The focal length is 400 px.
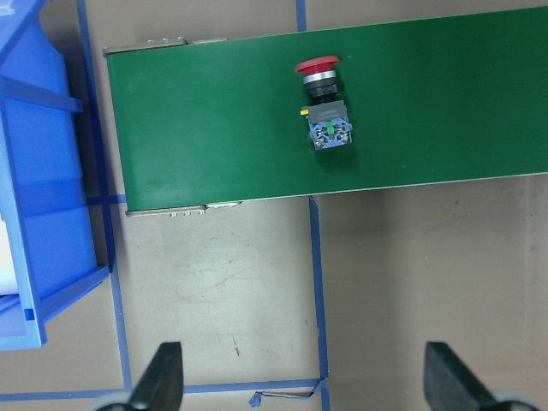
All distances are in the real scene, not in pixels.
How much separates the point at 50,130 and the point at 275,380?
0.37 meters

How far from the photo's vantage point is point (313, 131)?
34.9cm

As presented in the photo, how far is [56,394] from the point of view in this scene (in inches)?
19.21

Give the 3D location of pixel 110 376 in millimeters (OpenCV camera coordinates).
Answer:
(-201, 206, 483)

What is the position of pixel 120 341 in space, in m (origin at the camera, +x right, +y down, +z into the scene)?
(-0.187, 0.161, 0.477)

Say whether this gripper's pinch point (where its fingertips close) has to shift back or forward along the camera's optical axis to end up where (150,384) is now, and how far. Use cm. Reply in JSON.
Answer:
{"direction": "back", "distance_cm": 4.5}

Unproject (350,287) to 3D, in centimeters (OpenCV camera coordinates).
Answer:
(8.6, 9.3, 46.0)

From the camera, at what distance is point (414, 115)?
37.1 centimetres

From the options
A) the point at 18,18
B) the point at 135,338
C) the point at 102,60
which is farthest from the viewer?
the point at 135,338

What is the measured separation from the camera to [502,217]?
0.45 metres

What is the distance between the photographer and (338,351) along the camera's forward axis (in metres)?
0.47

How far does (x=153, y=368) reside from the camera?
0.406ft

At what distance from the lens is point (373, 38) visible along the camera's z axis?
0.36 metres

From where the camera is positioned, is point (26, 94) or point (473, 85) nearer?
point (26, 94)

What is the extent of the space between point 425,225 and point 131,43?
0.39 metres

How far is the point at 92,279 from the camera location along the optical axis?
429mm

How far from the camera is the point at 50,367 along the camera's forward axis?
19.05 inches

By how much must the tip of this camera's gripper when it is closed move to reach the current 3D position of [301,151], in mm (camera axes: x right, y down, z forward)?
(12, -111, 217)

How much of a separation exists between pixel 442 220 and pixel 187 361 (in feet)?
1.12

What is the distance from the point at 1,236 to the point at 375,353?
0.44m

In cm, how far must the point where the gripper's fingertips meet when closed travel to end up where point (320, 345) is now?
33.0

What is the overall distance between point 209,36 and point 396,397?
470 mm

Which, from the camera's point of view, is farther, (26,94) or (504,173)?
(504,173)

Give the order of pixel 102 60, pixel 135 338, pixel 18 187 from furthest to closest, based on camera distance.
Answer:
pixel 135 338, pixel 102 60, pixel 18 187

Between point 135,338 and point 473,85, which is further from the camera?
point 135,338

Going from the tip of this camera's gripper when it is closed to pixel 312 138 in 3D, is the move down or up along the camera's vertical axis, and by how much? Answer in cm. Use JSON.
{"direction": "up", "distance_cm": 11.8}

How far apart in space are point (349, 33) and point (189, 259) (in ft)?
0.96
